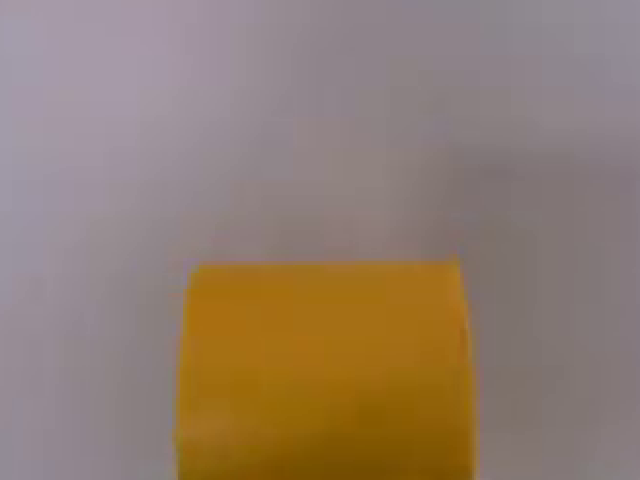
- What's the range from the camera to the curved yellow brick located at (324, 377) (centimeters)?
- 8 cm
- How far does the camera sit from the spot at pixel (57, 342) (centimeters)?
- 13 cm
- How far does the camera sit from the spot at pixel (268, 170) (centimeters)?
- 12 cm
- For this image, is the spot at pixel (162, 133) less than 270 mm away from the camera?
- yes
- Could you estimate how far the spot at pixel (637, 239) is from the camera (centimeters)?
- 12 cm
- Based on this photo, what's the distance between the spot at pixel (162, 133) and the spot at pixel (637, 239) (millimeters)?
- 77 mm
